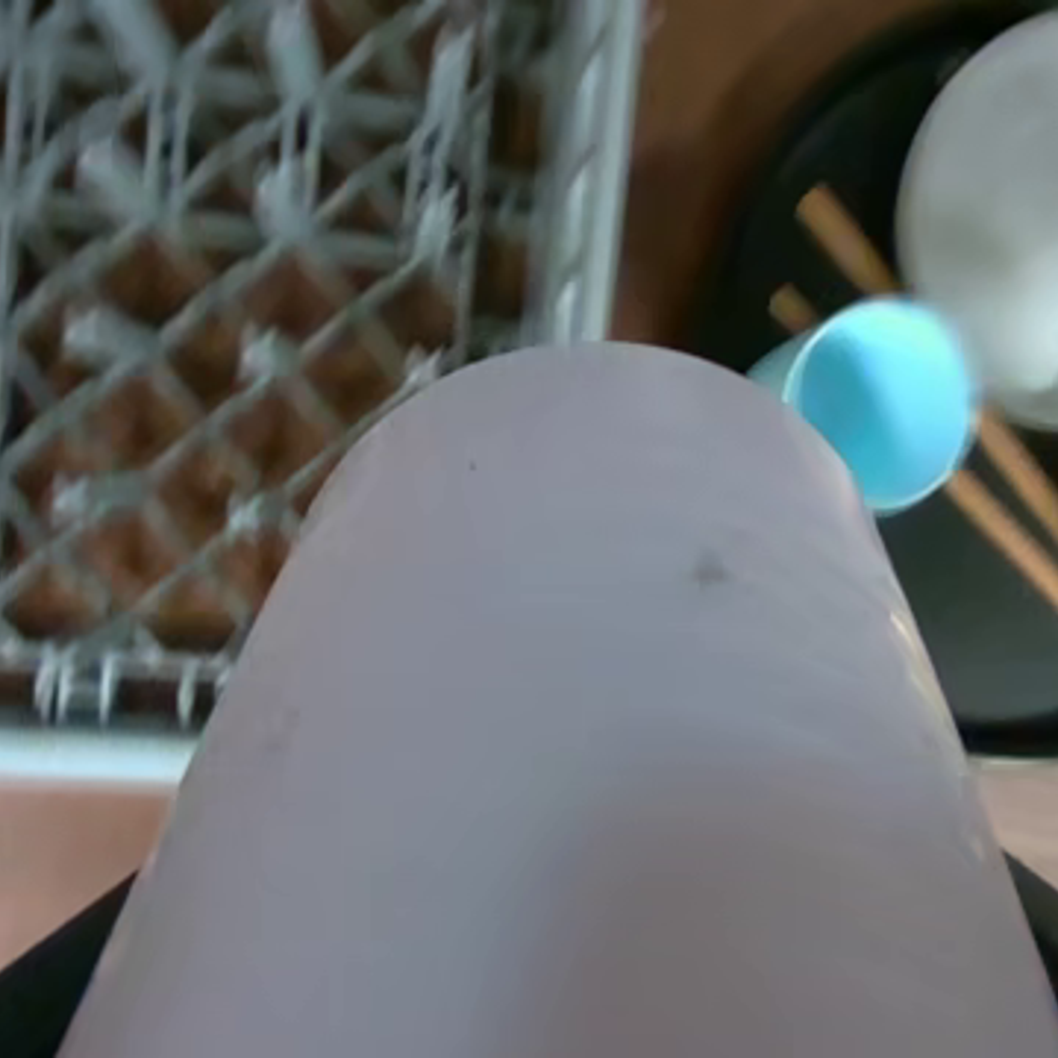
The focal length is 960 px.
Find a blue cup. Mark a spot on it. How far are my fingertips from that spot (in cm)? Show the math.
Where the fingertips would meet: pixel (575, 869), depth ≈ 9.5 cm
Blue cup: pixel (871, 377), depth ≈ 38.3 cm
Forward = object depth - fingertip depth = 38.3 - 9.5 = 28.8 cm
Right of the fingertips ≈ 11.6 cm
Down from the fingertips ≈ -9.5 cm
Straight-line distance = √(forward² + right² + down²) = √(28.8² + 11.6² + (-9.5)²) = 32.5 cm
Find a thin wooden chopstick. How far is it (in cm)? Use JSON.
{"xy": [827, 218], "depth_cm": 42.6}
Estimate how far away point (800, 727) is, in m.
0.074
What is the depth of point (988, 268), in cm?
44.4
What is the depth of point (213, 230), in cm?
37.4
